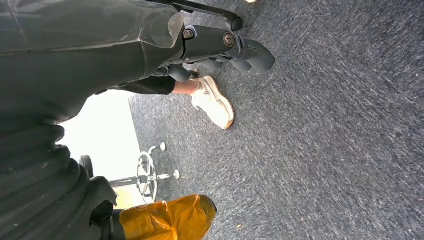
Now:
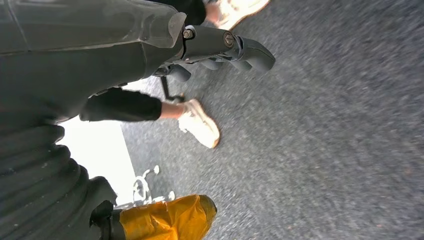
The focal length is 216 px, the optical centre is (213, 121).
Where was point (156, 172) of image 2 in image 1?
[162, 149]
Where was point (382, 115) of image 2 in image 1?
out of view
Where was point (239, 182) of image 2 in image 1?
[250, 167]
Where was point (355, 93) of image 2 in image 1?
[402, 81]
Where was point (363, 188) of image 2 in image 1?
[396, 188]
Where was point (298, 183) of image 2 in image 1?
[318, 175]
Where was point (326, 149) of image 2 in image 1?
[356, 141]
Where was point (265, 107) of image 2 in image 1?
[289, 89]
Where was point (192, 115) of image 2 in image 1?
[206, 93]
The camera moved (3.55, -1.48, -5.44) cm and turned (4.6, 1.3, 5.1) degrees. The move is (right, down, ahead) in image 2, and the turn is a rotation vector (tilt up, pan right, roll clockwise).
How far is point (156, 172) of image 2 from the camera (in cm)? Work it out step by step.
Same point in image 1: (162, 149)
Lens distortion: small
With the camera's turn undone = (162, 149) rotated by (-4.6, -1.3, -5.1) degrees = (160, 172)
Parallax in x = 160 - 156 = 4 px, too small to triangulate
Estimated depth: about 132.7 cm
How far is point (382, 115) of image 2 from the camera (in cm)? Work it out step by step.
Same point in image 1: out of view, so can't triangulate
Estimated depth: about 47.3 cm
